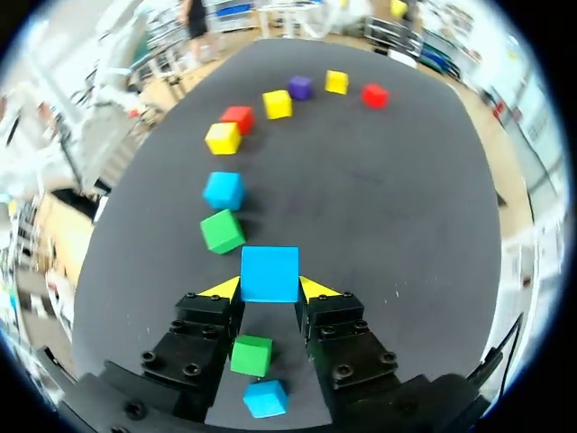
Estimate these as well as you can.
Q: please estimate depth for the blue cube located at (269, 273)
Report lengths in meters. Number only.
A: 0.093
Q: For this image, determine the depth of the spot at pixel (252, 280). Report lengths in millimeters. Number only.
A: 91
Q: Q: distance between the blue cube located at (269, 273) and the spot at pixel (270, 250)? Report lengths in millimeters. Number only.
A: 12
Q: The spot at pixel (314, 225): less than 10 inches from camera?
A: Yes.
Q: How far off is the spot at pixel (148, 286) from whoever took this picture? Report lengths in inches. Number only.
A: 7.1
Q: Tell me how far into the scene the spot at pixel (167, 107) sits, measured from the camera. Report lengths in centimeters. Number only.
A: 168.4
